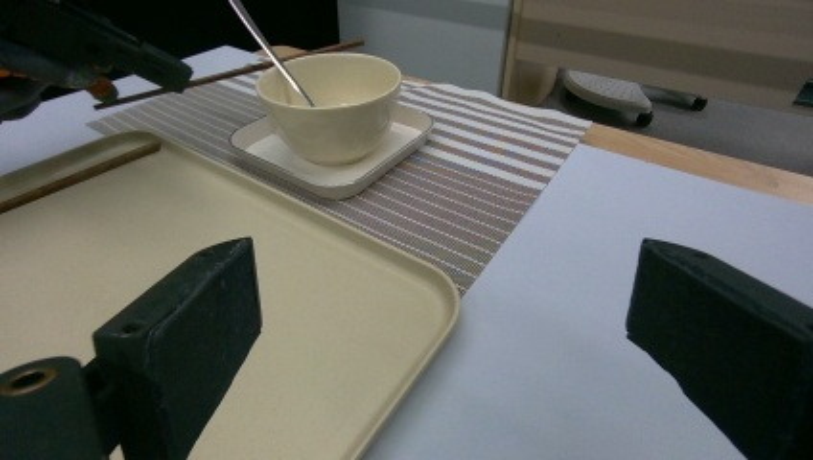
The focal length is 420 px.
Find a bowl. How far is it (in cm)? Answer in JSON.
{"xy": [334, 131], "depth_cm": 32.1}
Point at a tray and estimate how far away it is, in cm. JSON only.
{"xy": [359, 301], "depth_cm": 25.0}
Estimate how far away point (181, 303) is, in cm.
6.4
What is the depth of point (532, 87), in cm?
166.7
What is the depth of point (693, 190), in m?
0.34
